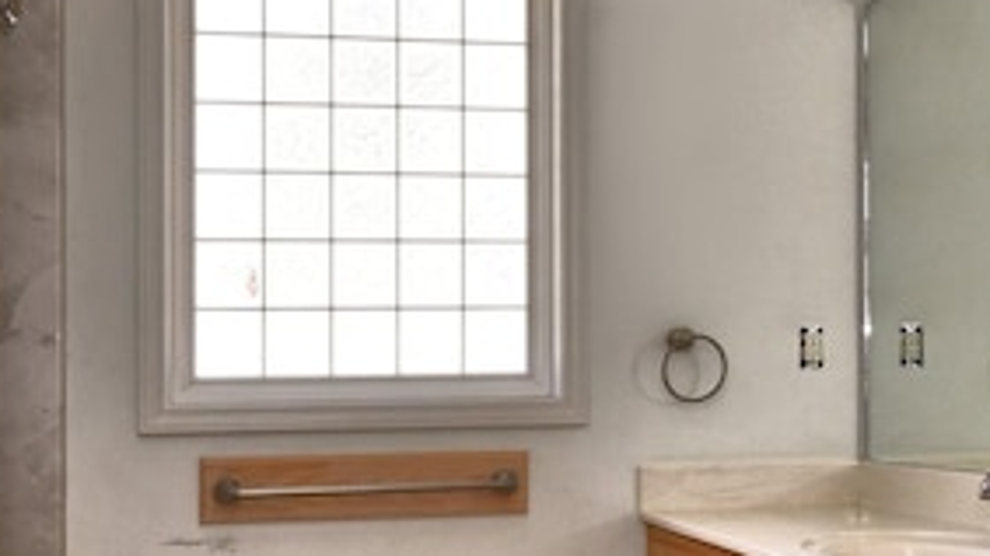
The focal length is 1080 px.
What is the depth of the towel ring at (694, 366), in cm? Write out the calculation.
Opposite edges: (692, 327), (692, 406)
Actual size ~ 18.7 cm
Apparent size = 406 - 327 = 79 px
Depth = focal length * actual size / apparent size = 1080 * 18.7 / 79 = 255.6 cm
